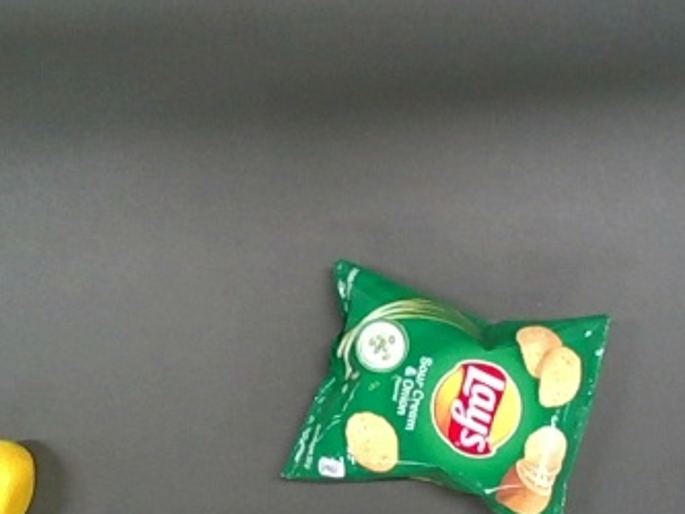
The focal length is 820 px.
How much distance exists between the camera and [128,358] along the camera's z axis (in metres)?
0.628

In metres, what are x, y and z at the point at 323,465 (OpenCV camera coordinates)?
(-0.013, 0.147, 0.569)

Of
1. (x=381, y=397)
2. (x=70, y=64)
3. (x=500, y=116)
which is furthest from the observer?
(x=70, y=64)

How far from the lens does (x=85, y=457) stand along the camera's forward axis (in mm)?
633

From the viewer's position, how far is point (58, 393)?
25.04 inches

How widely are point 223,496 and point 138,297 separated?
164mm

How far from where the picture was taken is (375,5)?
608 millimetres

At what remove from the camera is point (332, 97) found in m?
0.610

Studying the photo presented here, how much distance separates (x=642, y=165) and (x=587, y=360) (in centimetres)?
15.1

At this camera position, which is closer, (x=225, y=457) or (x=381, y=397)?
(x=381, y=397)

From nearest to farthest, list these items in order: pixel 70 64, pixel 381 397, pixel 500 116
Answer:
1. pixel 381 397
2. pixel 500 116
3. pixel 70 64

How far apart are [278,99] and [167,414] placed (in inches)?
9.85

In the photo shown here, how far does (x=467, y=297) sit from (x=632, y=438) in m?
0.159

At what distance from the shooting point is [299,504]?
23.85 inches

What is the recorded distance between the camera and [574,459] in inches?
21.94

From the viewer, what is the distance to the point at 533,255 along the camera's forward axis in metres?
0.586

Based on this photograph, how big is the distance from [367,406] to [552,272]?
0.166 metres

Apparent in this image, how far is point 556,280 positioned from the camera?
583mm

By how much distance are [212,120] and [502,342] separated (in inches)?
10.59

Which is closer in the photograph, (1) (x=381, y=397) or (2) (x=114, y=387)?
(1) (x=381, y=397)

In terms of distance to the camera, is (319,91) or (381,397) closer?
(381,397)

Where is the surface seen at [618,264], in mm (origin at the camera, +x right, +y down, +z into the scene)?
(199, 5, 577)

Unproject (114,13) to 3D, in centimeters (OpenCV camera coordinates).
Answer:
(-16.7, -17.8, 63.5)
